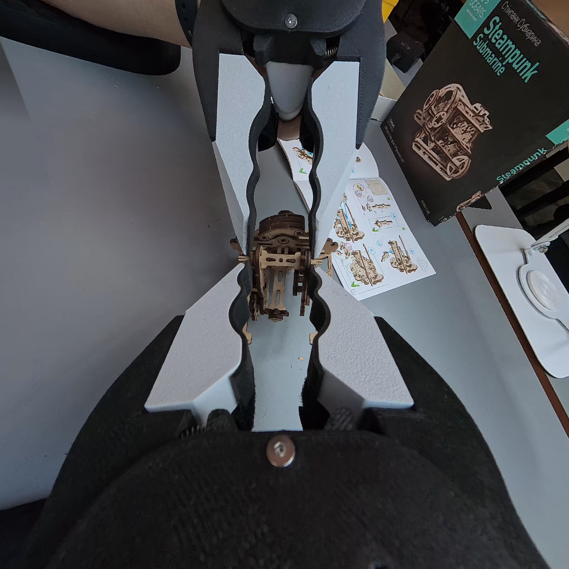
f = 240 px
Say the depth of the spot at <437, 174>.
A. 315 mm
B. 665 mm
A
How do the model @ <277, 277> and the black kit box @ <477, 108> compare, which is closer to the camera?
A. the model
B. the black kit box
A
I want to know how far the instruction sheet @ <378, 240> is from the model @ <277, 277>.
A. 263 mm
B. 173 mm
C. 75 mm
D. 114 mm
B
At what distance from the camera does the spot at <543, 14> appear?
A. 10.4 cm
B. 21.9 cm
B
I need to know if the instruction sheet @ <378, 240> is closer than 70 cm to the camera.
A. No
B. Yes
B
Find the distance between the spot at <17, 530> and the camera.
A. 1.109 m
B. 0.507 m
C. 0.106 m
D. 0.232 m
C
